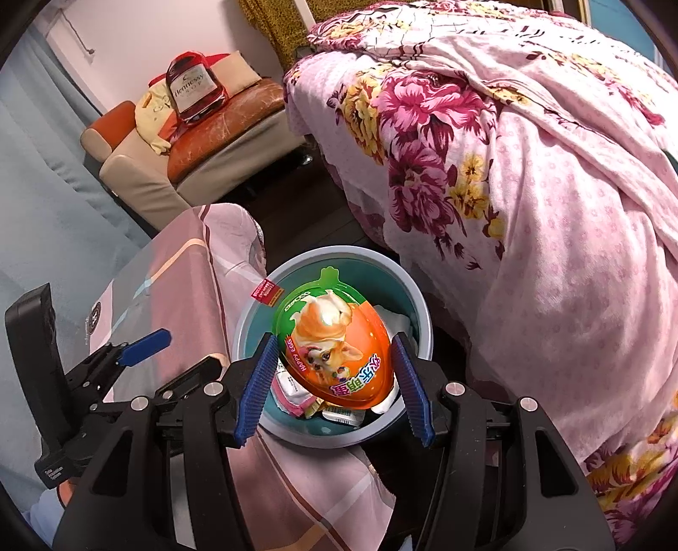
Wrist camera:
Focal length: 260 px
Range to the orange-green egg package seen at (334, 344) (m)? Tell me briefly. -> Its depth is about 0.107 m.
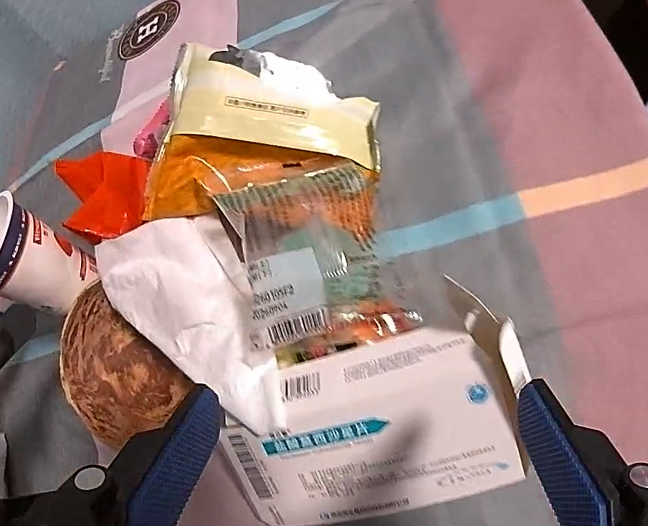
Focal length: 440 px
Range to the red scrap seen at (105, 190) (m)? Tell me briefly. -> Its depth is about 0.232 m.
